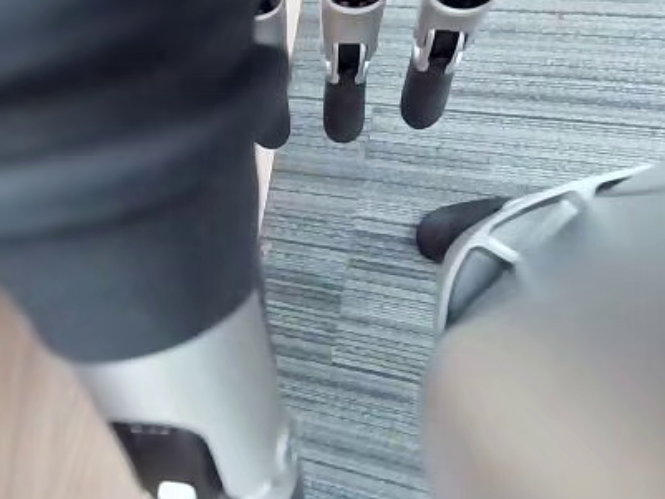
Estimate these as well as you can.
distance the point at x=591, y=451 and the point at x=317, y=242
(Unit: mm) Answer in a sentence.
Between the point at x=591, y=451 and the point at x=317, y=242, the distance is 508 millimeters.
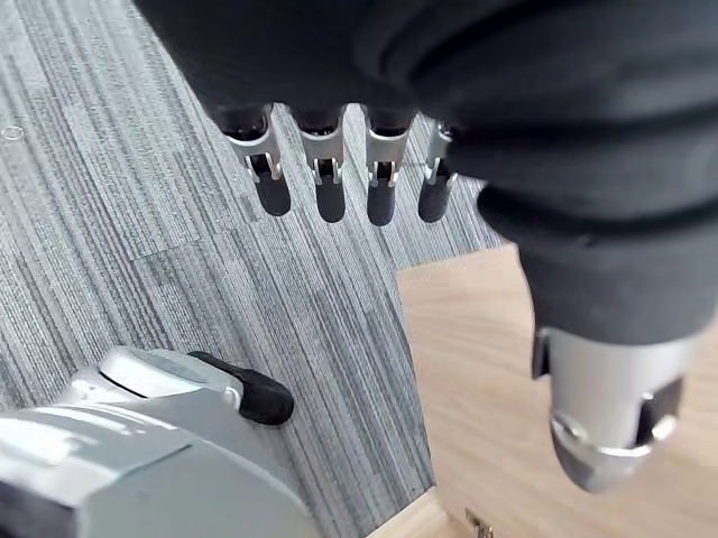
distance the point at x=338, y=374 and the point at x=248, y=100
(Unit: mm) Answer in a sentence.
Between the point at x=338, y=374 and the point at x=248, y=100, the distance is 583 millimeters.
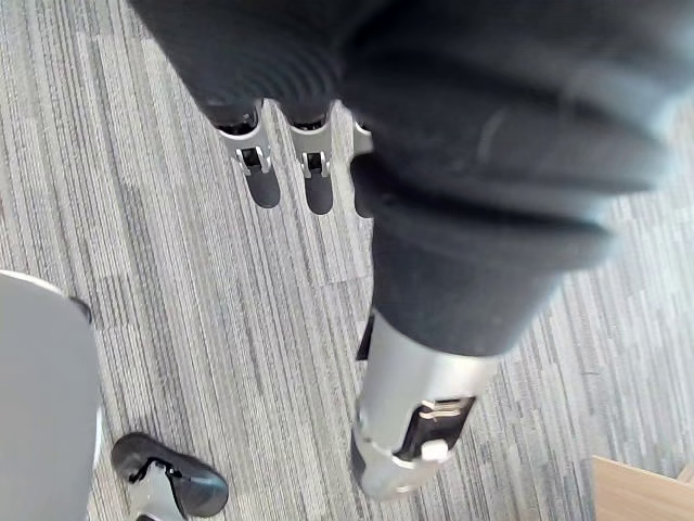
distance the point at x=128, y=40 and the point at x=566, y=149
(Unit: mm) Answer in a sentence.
Between the point at x=128, y=40 and the point at x=566, y=149, the distance is 735 millimeters.
